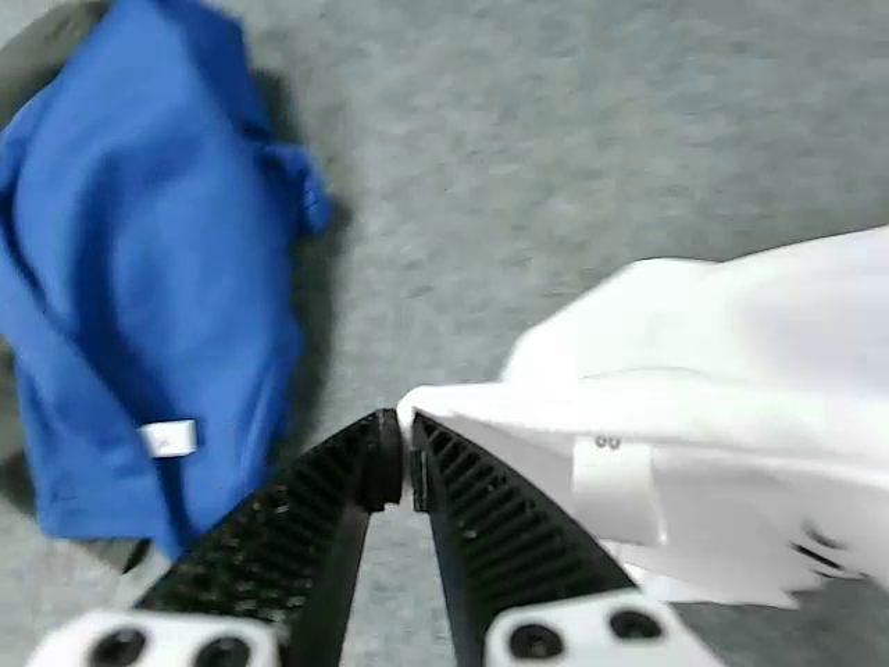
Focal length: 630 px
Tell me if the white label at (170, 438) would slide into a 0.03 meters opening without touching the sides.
yes
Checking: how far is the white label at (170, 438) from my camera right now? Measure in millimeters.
It's about 243 millimeters away.
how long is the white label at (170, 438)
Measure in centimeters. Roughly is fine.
It measures roughly 2 centimeters.
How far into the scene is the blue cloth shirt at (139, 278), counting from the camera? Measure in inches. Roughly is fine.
10 inches or so.
